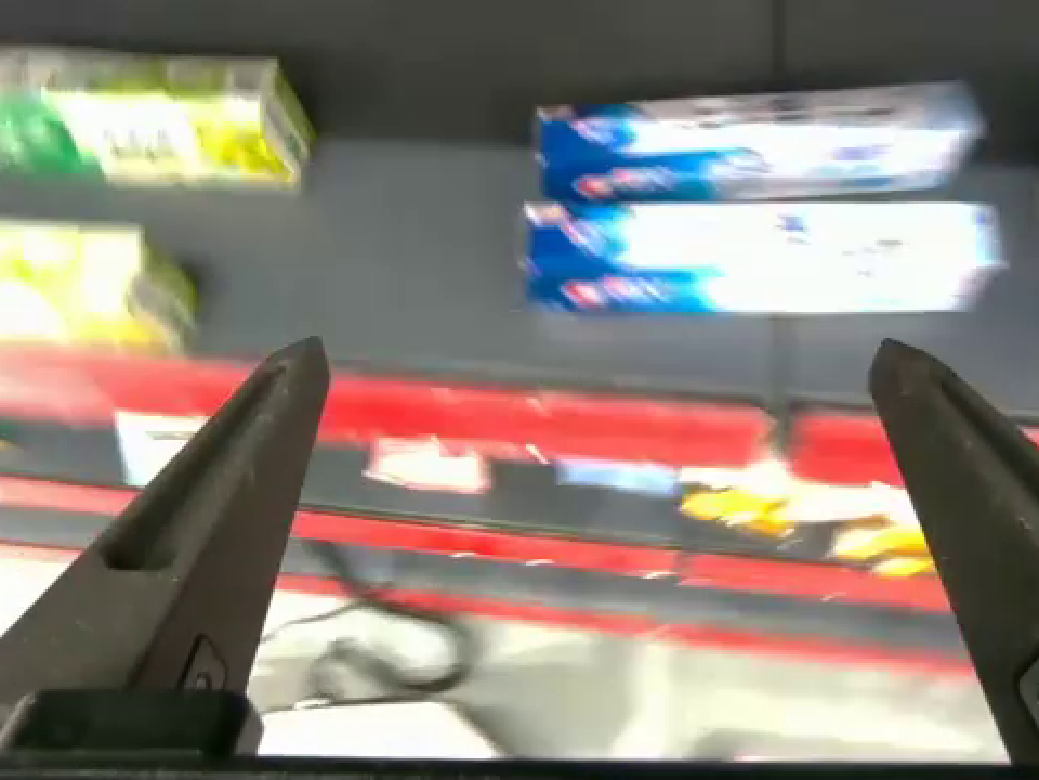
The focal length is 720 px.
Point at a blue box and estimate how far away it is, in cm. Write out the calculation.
Location: (685, 258)
Edges: (763, 204), (763, 313)
Size in the image = 313 − 204 = 109 px
Actual size ≈ 5.0 cm
Depth = focal length × actual size / size in the image = 720 × 5.0 / 109 = 33.0 cm
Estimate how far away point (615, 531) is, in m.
0.725
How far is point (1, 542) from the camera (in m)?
1.121
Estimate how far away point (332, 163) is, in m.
0.400
